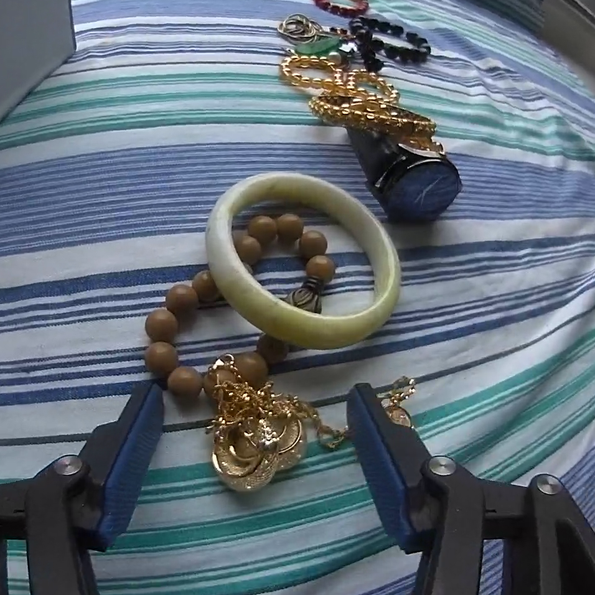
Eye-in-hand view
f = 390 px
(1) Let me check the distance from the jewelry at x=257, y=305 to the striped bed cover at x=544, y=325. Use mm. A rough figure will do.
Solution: 162 millimetres
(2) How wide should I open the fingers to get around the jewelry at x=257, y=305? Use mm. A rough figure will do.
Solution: 75 millimetres
